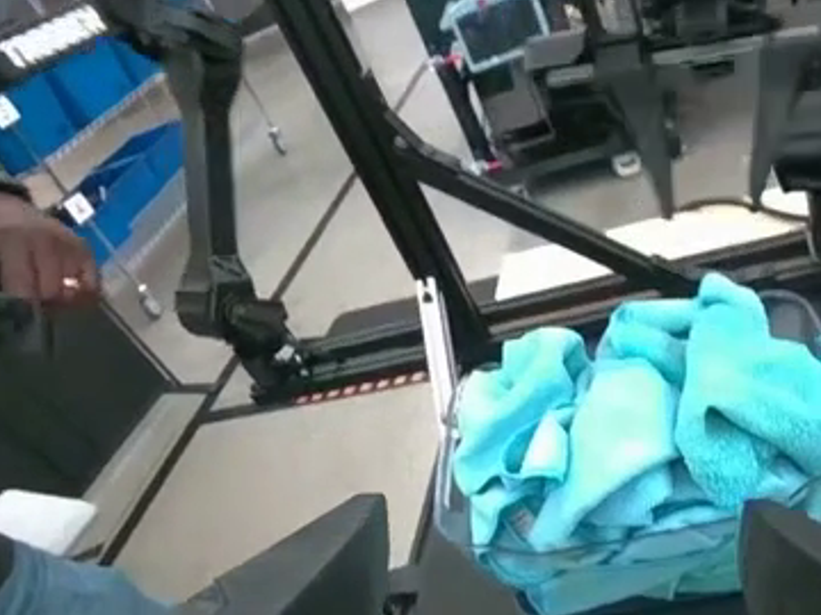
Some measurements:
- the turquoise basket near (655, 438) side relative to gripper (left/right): right
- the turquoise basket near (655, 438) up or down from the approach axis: down
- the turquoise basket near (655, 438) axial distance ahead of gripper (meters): 0.271
